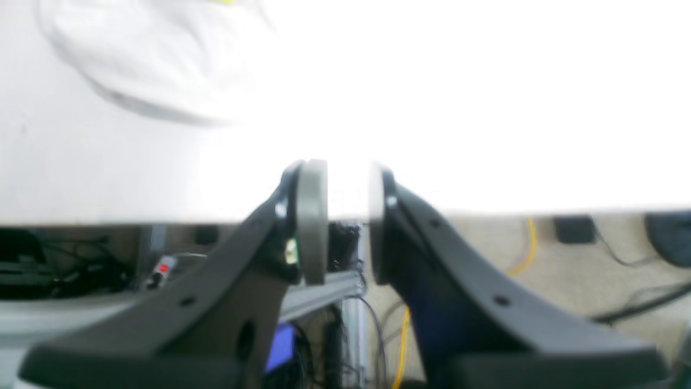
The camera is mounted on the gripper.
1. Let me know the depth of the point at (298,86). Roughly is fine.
around 23 centimeters
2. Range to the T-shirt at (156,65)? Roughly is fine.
around 24 centimeters
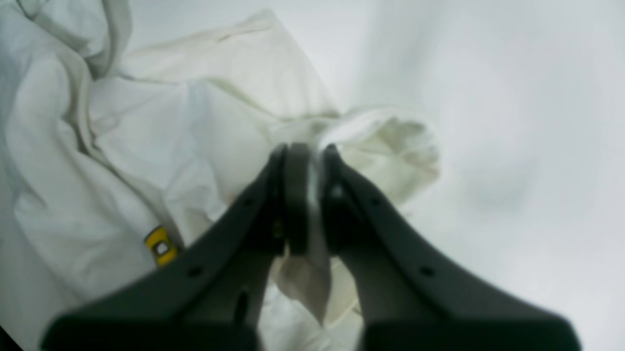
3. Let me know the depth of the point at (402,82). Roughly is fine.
around 19 centimeters
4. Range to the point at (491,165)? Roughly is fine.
around 18 centimeters
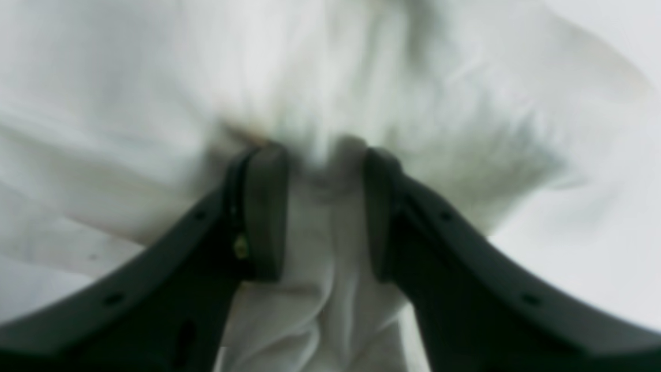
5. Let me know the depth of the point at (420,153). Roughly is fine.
around 11 centimeters
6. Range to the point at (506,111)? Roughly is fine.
around 11 centimeters
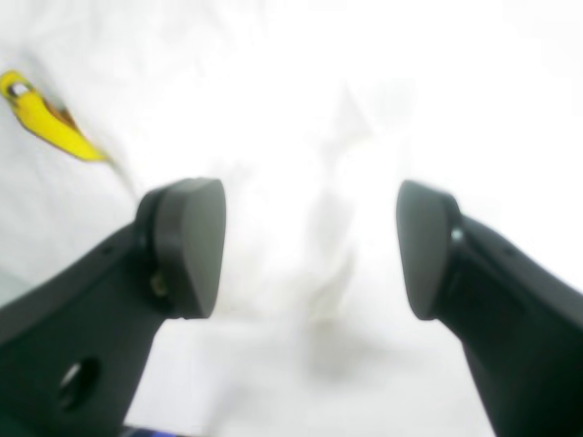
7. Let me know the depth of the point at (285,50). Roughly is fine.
around 19 centimeters
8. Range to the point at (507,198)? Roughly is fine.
around 18 centimeters
